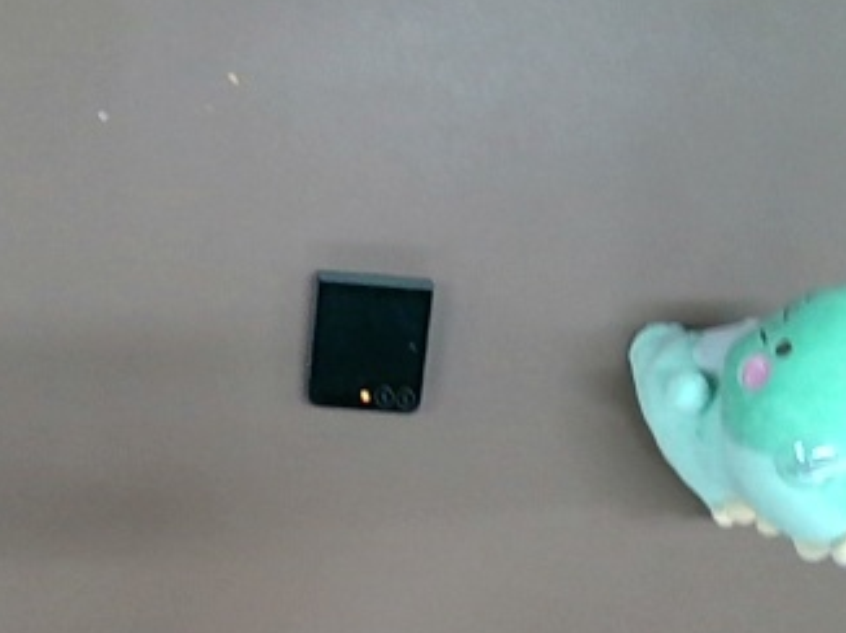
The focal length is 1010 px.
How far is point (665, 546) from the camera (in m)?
0.656
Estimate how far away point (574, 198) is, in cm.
60.6
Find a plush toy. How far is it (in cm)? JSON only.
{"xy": [805, 418], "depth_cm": 46.2}
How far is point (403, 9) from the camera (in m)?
0.582
